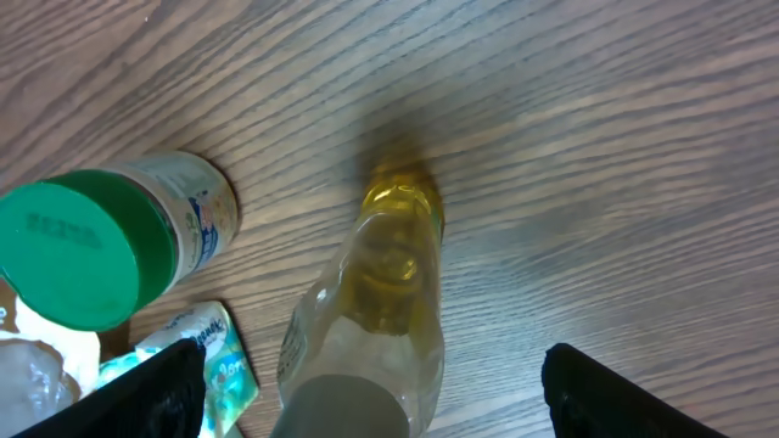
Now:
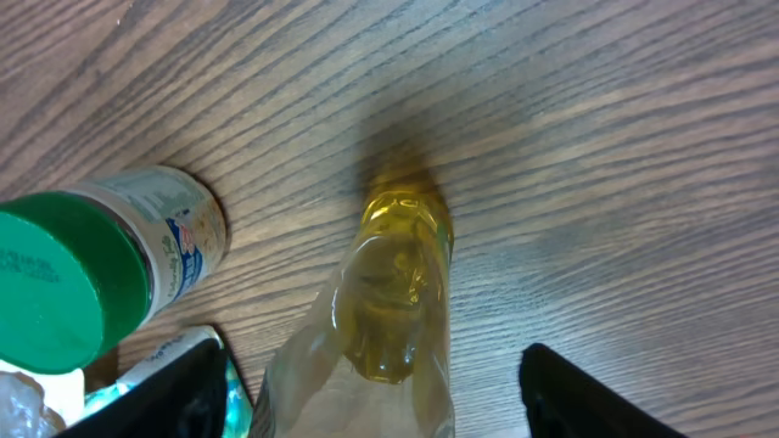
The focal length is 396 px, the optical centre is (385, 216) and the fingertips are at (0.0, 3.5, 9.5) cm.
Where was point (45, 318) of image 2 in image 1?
[86, 281]
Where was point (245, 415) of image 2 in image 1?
[249, 384]
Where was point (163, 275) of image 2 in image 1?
[186, 248]
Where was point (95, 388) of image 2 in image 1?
[107, 359]
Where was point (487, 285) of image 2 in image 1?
[473, 266]
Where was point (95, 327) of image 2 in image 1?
[131, 289]
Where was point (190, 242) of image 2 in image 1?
[208, 220]
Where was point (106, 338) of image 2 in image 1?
[139, 299]
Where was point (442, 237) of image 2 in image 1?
[435, 221]
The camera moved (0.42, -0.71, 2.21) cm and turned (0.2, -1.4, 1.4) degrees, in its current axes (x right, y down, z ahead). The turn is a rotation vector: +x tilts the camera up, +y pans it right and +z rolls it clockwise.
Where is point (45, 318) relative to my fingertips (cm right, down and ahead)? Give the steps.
In image 1: (86, 281)
Lens distortion: small
With the camera's turn undone = (86, 281) rotated by (-0.2, 1.4, -1.4) degrees = (102, 288)
Parallax in x = 102 - 45 = 57 px
Pixels from centre = 102 - 385 = -283 px
Depth = (focal length * move right - pixels from centre * move ahead) / parallax = (396 * 0.42 - (-283) * 2.21) / 57 = (166.32 - (-625.43)) / 57 = 791.75 / 57 = 13.9 cm
Right of the camera ~ -12.1 cm
Down from the camera ~ 3.6 cm
From the fingertips = (right, down, depth) - fingertips = (-12.1, 3.6, 13.9) - (0.0, 3.5, 9.5) = (-12.1, 0.1, 4.4) cm
Between the fingers? no
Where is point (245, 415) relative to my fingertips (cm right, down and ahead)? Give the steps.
In image 1: (249, 384)
Lens distortion: small
With the camera's turn undone = (249, 384) rotated by (-0.2, 1.4, -1.4) degrees = (264, 387)
Parallax in y = 387 - 415 = -28 px
Pixels from centre = 387 - 216 = 171 px
Depth = (focal length * move down - pixels from centre * move ahead) / parallax = (396 * (-0.71) - 171 * 2.21) / (-28) = (-281.16 - 377.91) / (-28) = -659.07 / (-28) = 23.5 cm
Right of the camera ~ -8.4 cm
Down from the camera ~ 12.0 cm
From the fingertips = (right, down, depth) - fingertips = (-8.4, 12.0, 23.5) - (0.0, 3.5, 9.5) = (-8.4, 8.5, 14.0) cm
Between the fingers? no
